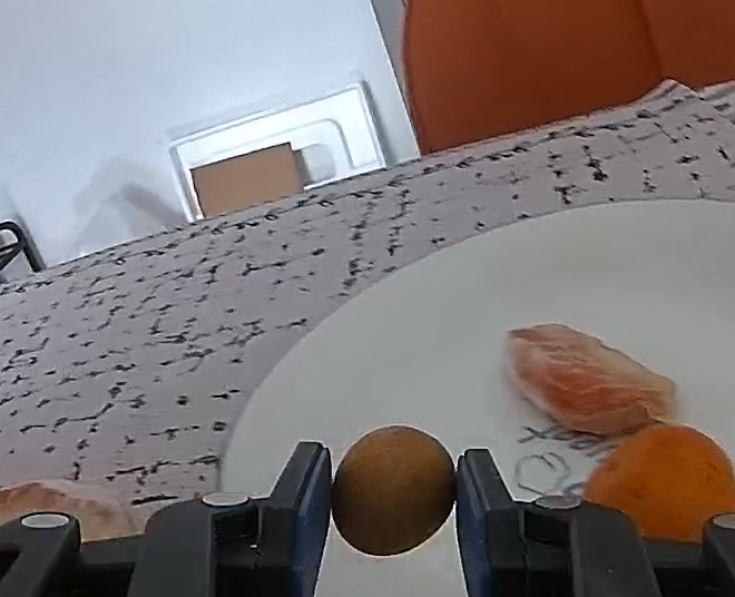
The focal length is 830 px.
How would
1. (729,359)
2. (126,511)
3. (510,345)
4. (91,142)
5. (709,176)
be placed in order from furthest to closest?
(91,142), (709,176), (126,511), (510,345), (729,359)

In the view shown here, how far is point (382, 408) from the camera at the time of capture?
0.28 m

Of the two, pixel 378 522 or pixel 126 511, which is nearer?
pixel 378 522

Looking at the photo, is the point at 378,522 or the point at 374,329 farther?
the point at 374,329

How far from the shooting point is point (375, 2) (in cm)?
161.9

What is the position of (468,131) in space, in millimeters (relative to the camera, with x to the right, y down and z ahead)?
(83, -138, 679)

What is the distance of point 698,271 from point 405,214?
0.659ft

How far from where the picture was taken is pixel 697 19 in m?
0.70

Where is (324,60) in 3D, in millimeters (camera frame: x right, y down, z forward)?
(-92, -497, 1694)

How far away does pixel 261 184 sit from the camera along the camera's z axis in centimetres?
178.5

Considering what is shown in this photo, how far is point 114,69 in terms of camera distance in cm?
174.7

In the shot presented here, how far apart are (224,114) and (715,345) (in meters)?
1.64

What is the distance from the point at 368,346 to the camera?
11.50 inches

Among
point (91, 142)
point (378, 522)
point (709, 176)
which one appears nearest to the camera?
point (378, 522)

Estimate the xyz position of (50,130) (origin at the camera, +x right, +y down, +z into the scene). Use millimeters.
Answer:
(-747, -387, 1830)

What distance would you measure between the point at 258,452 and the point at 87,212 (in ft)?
5.94

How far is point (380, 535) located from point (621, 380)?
13.4 cm

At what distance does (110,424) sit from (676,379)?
0.23m

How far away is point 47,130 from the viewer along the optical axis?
1.83 metres

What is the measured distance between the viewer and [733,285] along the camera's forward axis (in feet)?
0.84

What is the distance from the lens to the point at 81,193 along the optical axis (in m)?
1.90

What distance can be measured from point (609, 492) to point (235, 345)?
23.2cm
